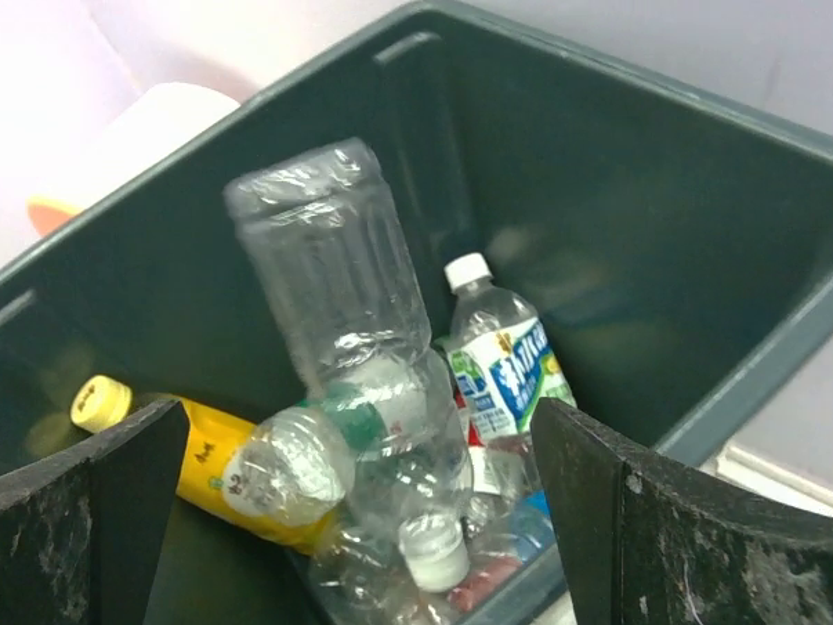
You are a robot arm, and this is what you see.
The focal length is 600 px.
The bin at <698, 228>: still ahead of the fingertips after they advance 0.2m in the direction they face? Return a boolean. false
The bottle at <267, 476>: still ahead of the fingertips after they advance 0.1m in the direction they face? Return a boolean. false
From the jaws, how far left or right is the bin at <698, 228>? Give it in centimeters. 14.7cm right to line up with the bin at <698, 228>.
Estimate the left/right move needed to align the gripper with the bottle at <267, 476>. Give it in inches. Should be 2.3in left.
